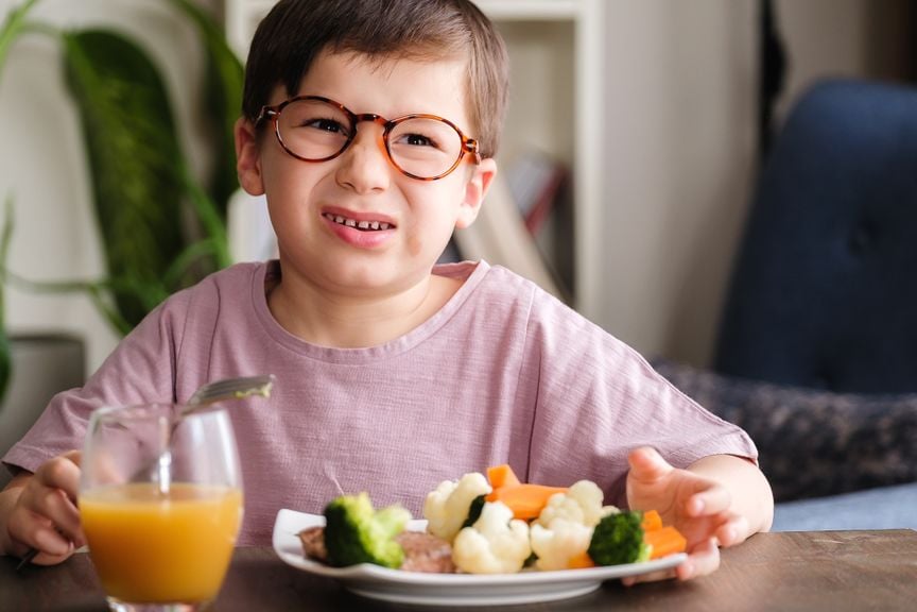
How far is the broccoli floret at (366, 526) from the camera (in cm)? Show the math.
Opposite edges: (324, 516), (410, 517)
Physical span ≈ 3.9 cm
Apparent span = √((410 − 324)² + (517 − 516)²) = 86 px
Focal length ≈ 2260 px
Distance from the camera = focal length × physical span / apparent span = 2260 × 3.9 / 86 = 102.5 cm
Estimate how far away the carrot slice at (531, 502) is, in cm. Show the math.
Opposite edges: (492, 492), (563, 492)
Physical span ≈ 3.3 cm
Apparent span = 563 − 492 = 71 px
Distance from the camera = focal length × physical span / apparent span = 2260 × 3.3 / 71 = 105.0 cm
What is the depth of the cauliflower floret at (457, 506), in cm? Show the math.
Opposite edges: (480, 473), (431, 534)
Physical span ≈ 3.6 cm
Apparent span = √((480 − 431)² + (534 − 473)²) = 78 px
Distance from the camera = focal length × physical span / apparent span = 2260 × 3.6 / 78 = 104.3 cm
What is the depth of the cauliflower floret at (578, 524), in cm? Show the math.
Opposite edges: (597, 486), (535, 568)
Physical span ≈ 4.7 cm
Apparent span = √((597 − 535)² + (568 − 486)²) = 103 px
Distance from the camera = focal length × physical span / apparent span = 2260 × 4.7 / 103 = 103.1 cm
